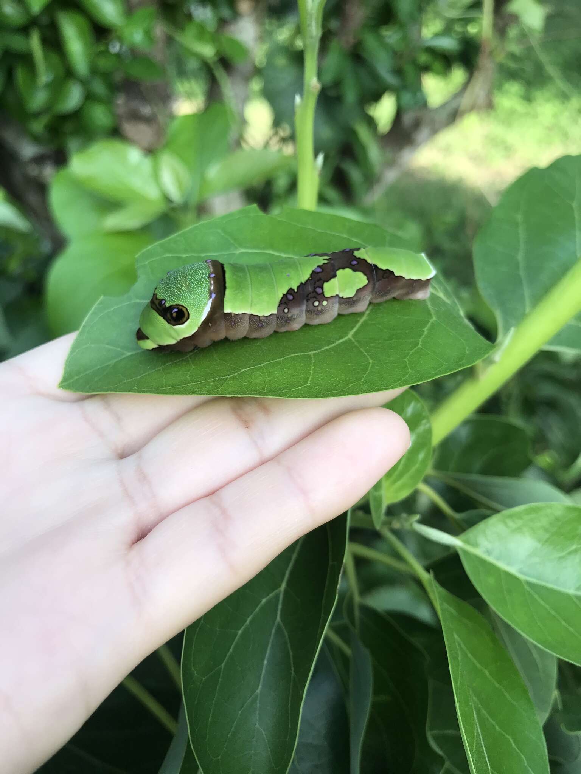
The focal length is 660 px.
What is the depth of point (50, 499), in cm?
12.8
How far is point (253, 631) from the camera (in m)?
0.12
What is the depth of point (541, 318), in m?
0.13
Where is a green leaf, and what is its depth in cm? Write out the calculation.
Position in the image: (279, 355)
Edges: (84, 327), (468, 324)
Size in pixels = √((468 - 84)² + (327 - 324)²) = 384 px
Physical size ≈ 7.2 cm
Depth = focal length · physical size / size in pixels = 660 · 7.2 / 384 = 12.4 cm
